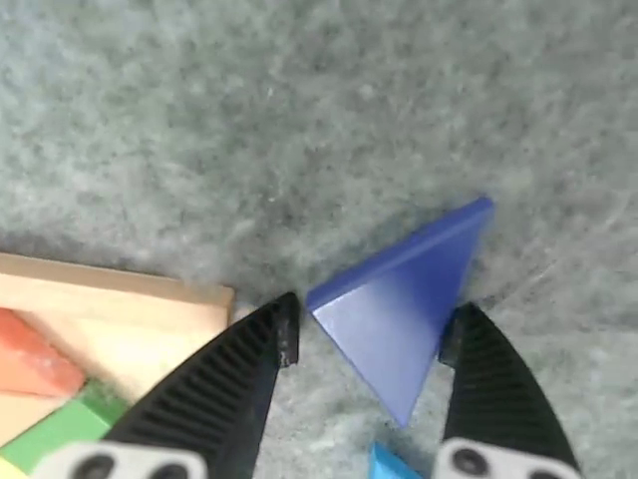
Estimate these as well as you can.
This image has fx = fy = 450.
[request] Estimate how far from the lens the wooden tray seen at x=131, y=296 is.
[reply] approximately 10.6 cm
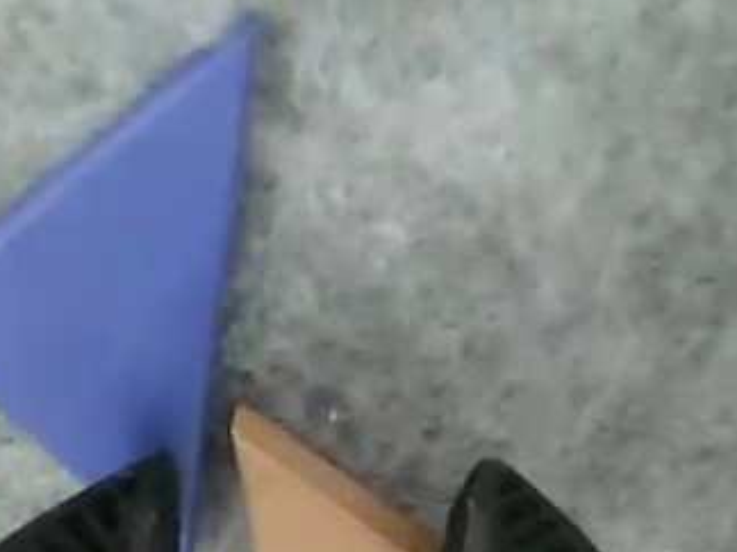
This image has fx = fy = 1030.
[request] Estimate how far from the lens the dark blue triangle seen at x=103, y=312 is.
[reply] approximately 10.8 cm
